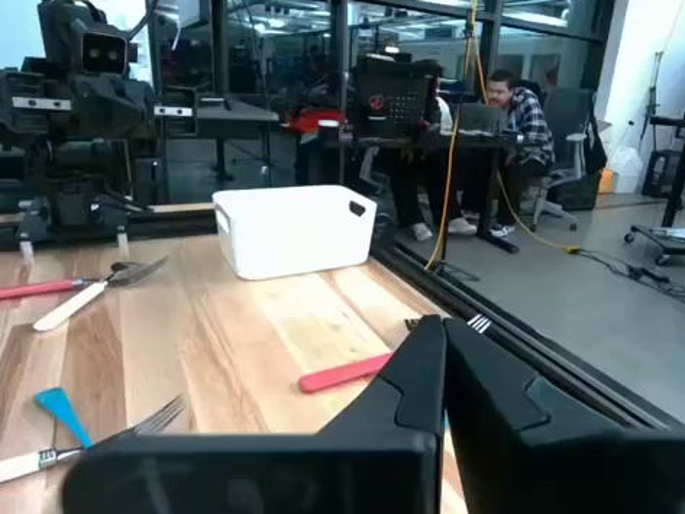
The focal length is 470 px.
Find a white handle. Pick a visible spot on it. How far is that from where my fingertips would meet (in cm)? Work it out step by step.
Where the fingertips would meet: at (447, 333), depth ≈ 10.9 cm
White handle: at (83, 297), depth ≈ 48.2 cm
Forward = object depth − fingertip depth = 48.2 − 10.9 = 37.3 cm
Right of the fingertips ≈ -34.1 cm
Down from the fingertips ≈ 2.7 cm
Total distance = √(forward² + right² + down²) = √(37.3² + (-34.1)² + 2.7²) = 50.6 cm
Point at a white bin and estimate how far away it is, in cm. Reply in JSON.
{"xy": [296, 230], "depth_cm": 56.8}
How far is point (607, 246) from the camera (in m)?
3.641
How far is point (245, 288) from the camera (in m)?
0.553
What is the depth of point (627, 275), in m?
3.098
